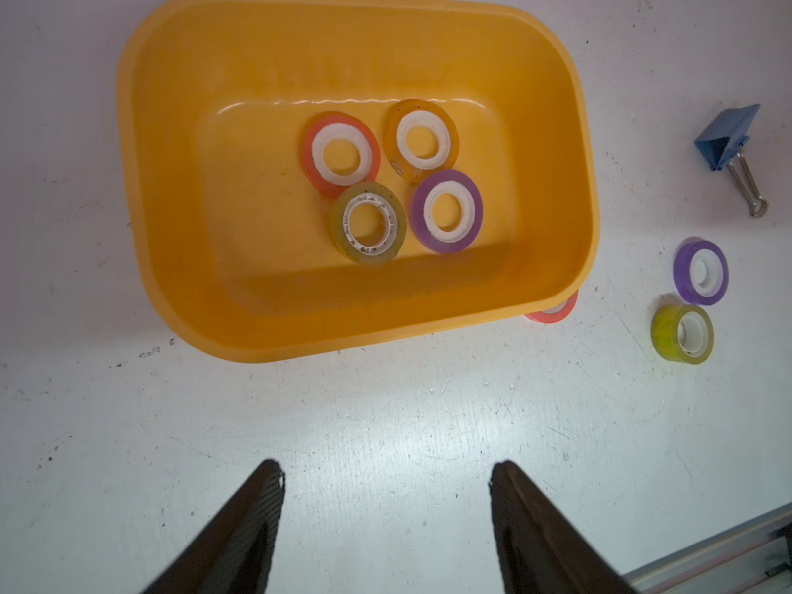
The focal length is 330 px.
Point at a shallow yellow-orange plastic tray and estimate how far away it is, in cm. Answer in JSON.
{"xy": [230, 71], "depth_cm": 19.7}
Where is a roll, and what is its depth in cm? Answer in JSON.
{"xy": [682, 328], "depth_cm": 27.8}
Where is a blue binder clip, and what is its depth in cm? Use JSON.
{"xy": [721, 141], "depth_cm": 29.5}
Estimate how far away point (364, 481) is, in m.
0.23
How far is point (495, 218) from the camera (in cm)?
25.6
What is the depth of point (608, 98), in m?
0.28
